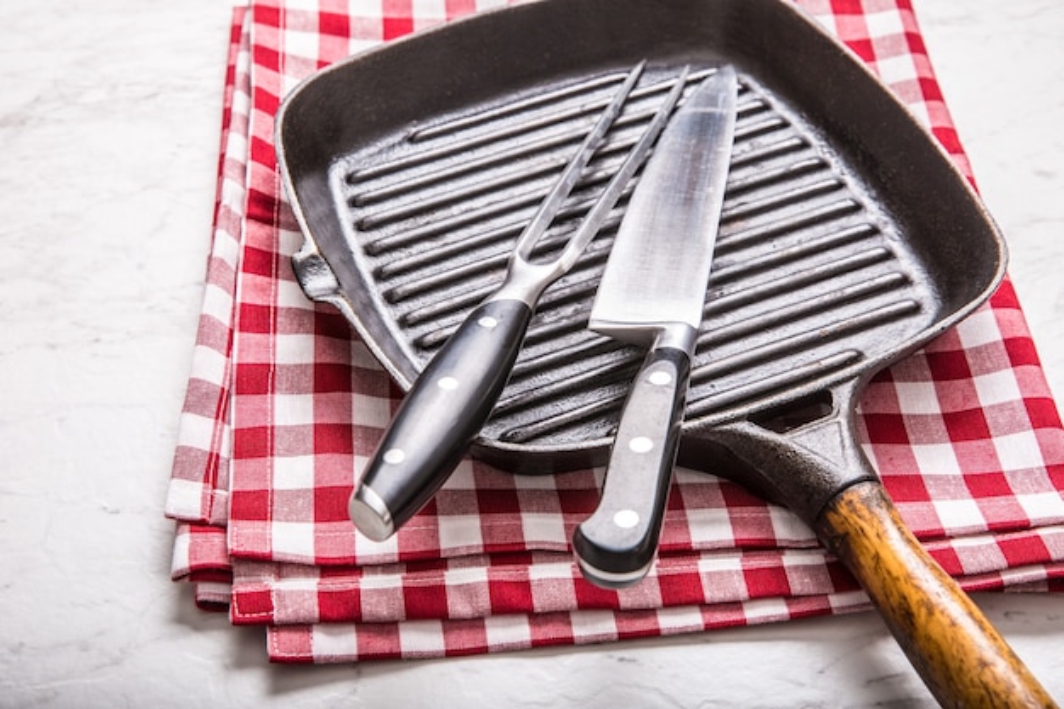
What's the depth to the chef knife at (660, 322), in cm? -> 68.9
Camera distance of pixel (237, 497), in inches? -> 27.5
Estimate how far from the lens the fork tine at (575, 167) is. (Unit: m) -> 0.784
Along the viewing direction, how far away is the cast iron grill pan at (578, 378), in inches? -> 28.2
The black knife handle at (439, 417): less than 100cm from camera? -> yes
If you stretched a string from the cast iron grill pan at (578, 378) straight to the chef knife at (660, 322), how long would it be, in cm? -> 4.8
